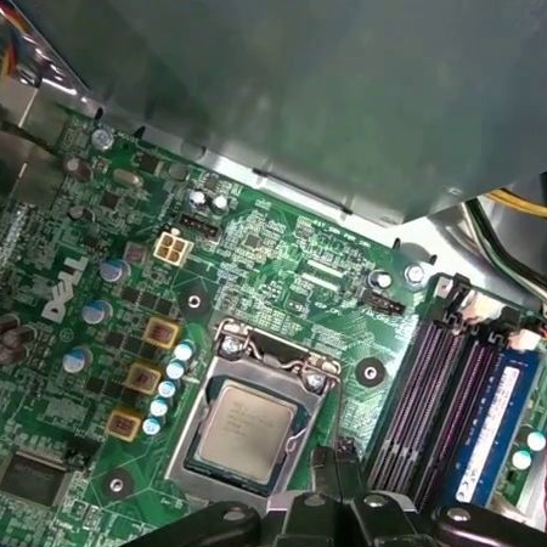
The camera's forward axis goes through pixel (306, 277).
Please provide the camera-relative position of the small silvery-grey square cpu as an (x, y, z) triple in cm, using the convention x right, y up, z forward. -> (-2.3, -6.1, 18.3)
